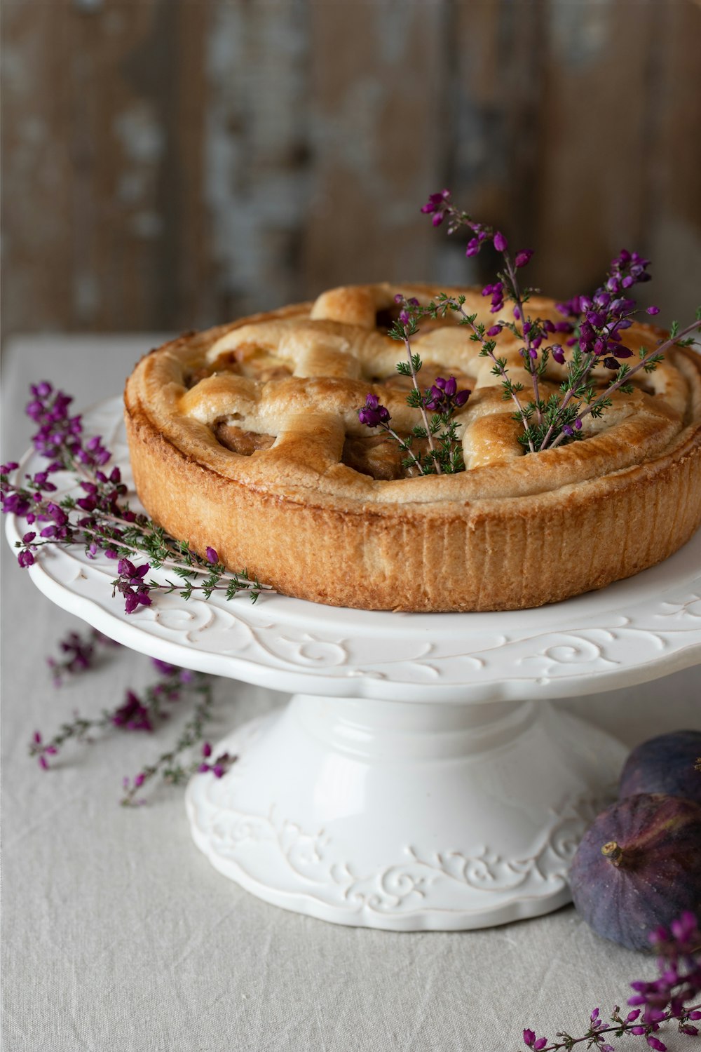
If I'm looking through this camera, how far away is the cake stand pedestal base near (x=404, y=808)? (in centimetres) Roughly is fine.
67 centimetres

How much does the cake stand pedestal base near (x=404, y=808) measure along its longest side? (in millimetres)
153 millimetres

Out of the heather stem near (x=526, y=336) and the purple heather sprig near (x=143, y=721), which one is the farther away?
The purple heather sprig

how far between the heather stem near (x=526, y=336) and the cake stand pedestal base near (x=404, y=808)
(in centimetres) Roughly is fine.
18 centimetres

